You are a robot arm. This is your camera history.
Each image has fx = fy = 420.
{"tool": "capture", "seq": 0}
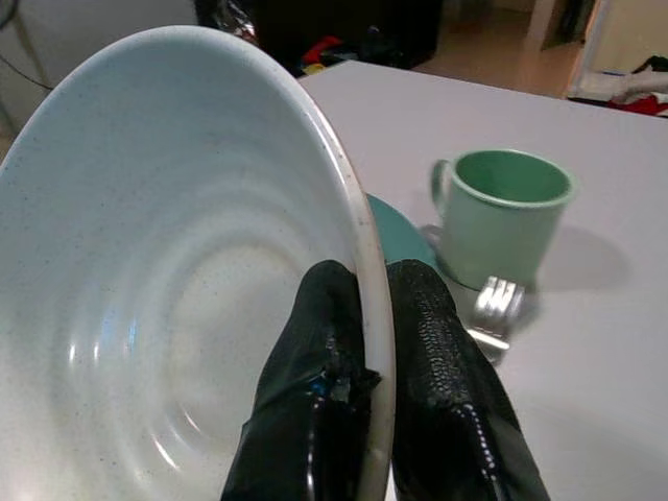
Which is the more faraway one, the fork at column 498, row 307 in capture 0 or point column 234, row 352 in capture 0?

The fork at column 498, row 307 in capture 0.

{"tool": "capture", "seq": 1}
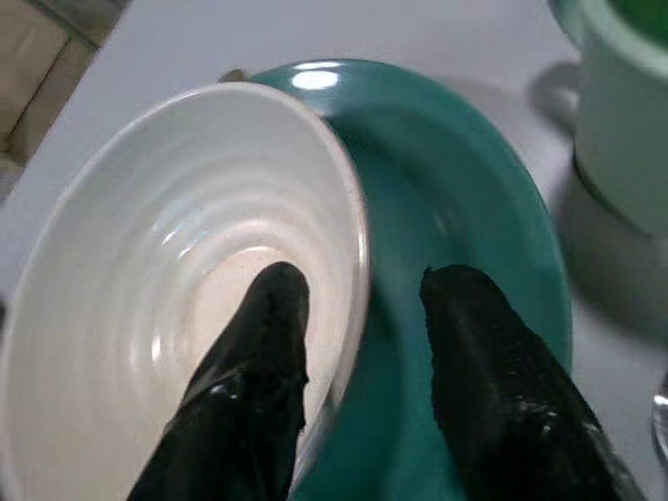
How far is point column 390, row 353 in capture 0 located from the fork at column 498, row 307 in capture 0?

24.7 cm.

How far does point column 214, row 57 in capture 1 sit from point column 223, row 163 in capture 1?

13.4 cm.

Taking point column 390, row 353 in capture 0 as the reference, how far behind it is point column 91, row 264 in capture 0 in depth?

8.3 cm.

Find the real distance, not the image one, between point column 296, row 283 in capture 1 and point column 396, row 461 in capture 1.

6.7 cm.

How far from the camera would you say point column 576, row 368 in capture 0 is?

26.5 cm.

